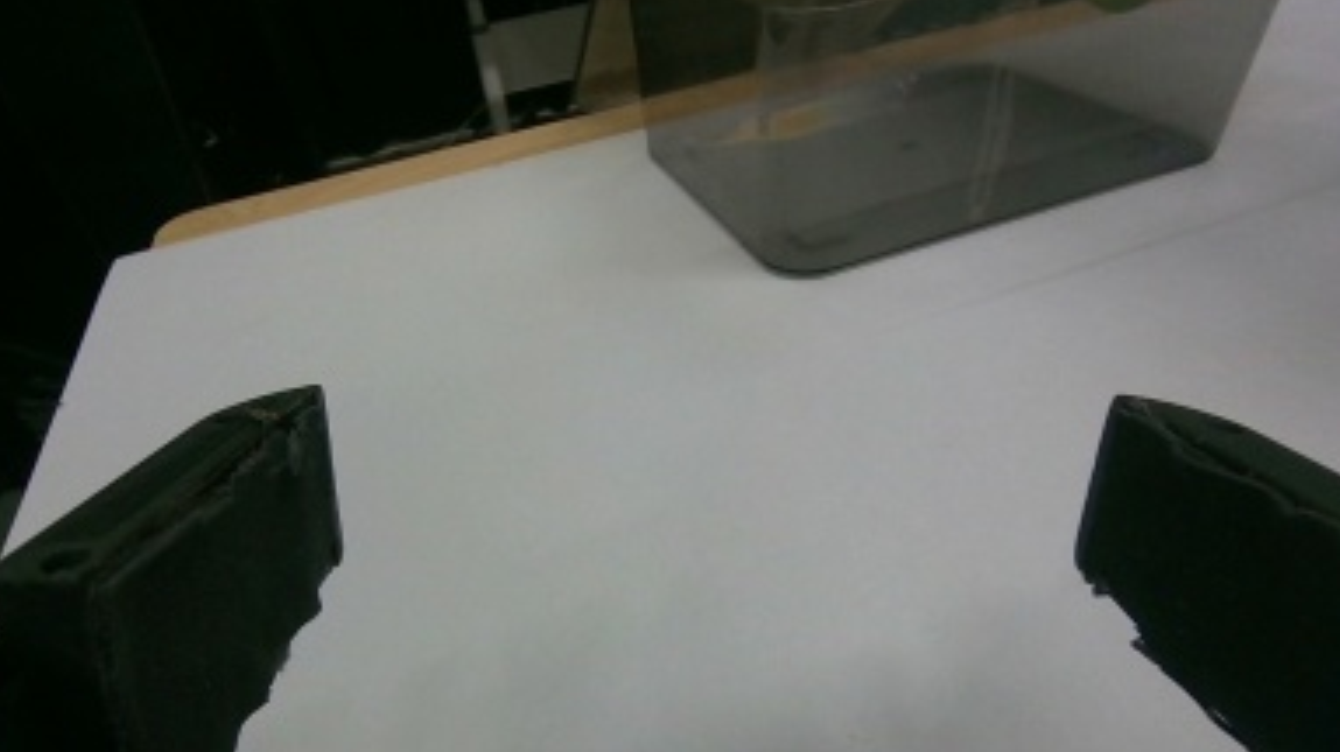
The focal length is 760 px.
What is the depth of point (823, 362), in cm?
25.9
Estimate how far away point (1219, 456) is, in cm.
7.3
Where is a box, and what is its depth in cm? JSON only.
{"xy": [886, 106], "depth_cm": 26.4}
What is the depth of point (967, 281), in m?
0.28
